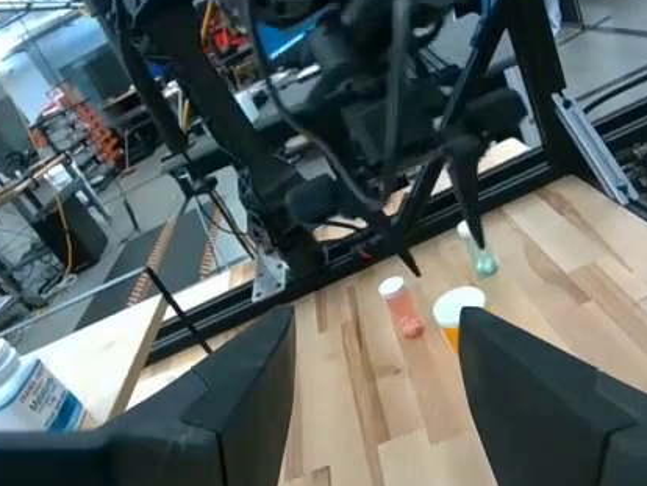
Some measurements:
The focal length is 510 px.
Query: Which half of a mirrored copy of this photo contains the small white-capped medicine bottle seen at [21, 399], right or left?
Result: right
Query: After rotating the photo 90 degrees counterclockwise, is the white cap seen at [461, 294] lower or higher than the small white-capped medicine bottle seen at [21, 399]?
Result: higher
